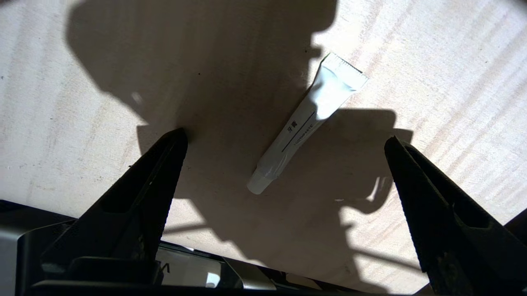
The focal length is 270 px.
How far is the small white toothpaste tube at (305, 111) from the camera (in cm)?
11.8
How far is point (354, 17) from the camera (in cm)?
9.5
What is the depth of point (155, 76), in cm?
10.6
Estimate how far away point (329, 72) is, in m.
0.105
